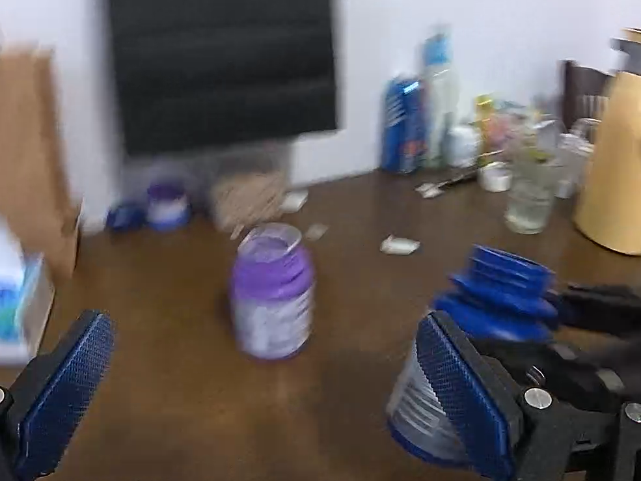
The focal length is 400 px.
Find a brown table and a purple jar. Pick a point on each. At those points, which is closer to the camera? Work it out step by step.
Brown table: at (200, 471), depth ≈ 21.7 cm
Purple jar: at (271, 293), depth ≈ 28.5 cm
Depths: 21.7 < 28.5
Closer to the camera: brown table
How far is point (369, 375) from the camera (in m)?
0.29
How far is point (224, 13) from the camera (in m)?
0.38
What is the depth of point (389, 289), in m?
0.39
